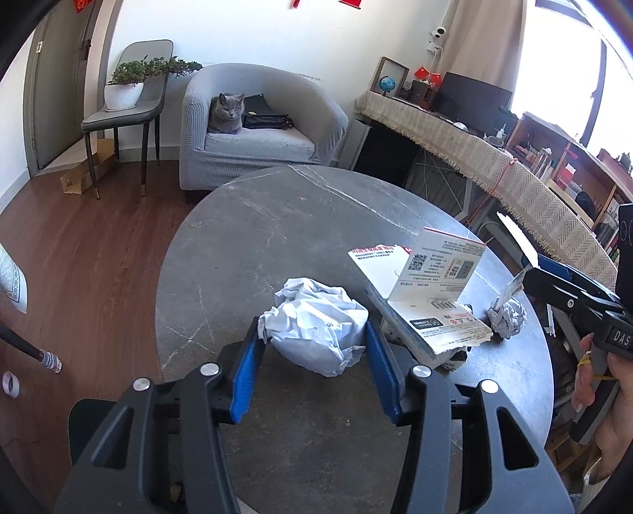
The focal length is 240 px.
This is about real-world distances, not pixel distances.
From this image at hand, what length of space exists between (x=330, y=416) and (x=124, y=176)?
1601 millimetres

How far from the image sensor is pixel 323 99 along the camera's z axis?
0.96 m

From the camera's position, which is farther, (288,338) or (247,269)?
(247,269)

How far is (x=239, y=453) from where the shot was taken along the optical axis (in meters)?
0.09

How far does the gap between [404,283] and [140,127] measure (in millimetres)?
1705

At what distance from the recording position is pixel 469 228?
1.09m

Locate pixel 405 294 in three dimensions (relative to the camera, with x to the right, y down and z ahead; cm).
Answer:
(5.6, 2.0, 14.0)

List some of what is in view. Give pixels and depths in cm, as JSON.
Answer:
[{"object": "small foil ball", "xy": [507, 317], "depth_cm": 18.4}, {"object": "torn printed carton", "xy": [427, 292], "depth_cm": 14.7}, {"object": "round grey table", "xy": [277, 222], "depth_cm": 22.7}, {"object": "crumpled white paper wad", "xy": [316, 323], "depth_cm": 10.3}]

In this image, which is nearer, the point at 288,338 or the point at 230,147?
the point at 288,338

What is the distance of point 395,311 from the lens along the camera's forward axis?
132 mm

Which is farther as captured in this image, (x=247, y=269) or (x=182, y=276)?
(x=247, y=269)

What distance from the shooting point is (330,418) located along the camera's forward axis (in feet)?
0.37

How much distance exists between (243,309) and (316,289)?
5.6 cm

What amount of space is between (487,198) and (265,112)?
1.18 m

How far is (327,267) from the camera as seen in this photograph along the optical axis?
0.662 feet

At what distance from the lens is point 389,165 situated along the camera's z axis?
1547 mm

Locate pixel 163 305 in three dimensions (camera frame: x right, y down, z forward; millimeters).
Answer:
(-96, 27, 131)

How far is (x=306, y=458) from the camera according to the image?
3.68 inches
